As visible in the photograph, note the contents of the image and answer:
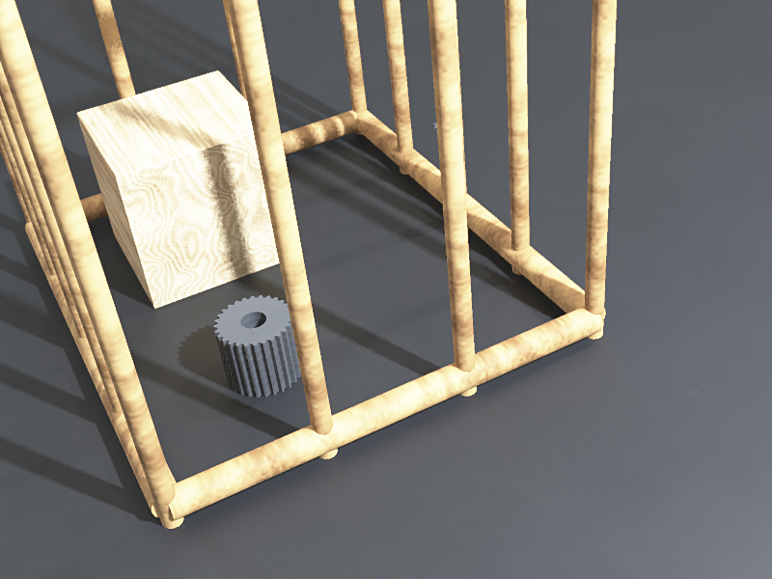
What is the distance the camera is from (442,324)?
37.1 cm

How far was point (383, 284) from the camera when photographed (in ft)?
1.292

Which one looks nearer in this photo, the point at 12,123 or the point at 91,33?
the point at 12,123

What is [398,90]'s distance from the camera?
1.416 feet

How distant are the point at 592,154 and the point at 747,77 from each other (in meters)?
0.224

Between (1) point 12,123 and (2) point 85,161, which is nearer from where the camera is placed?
(1) point 12,123

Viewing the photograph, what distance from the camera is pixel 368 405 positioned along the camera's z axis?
325mm

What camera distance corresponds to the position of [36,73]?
8.70 inches

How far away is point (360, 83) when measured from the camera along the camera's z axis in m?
0.474

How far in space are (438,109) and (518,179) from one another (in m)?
0.093

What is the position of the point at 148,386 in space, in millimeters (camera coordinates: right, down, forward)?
(-83, 34, 360)

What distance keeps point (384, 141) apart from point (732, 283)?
16.7 centimetres

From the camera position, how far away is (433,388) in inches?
12.99

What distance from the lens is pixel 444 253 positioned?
406mm

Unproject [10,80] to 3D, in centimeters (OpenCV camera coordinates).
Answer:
(-8.0, -4.5, 21.9)

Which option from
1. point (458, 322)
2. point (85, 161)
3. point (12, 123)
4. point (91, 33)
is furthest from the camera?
point (91, 33)

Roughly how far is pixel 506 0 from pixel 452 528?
16.5 centimetres
